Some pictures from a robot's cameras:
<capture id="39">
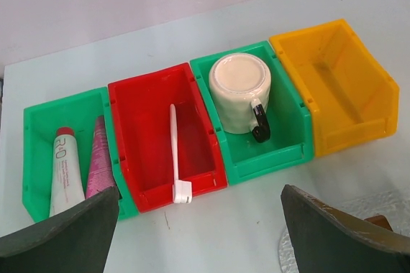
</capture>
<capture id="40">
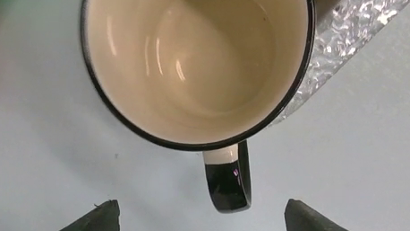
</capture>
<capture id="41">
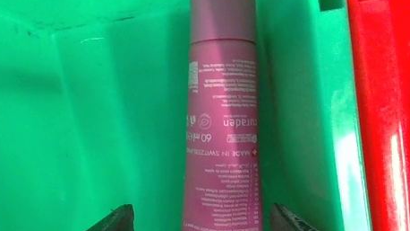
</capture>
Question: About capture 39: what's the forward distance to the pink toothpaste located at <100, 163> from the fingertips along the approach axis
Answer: 14.9 cm

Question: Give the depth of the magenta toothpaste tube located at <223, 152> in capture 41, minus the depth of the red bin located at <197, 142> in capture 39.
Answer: -29.5 cm

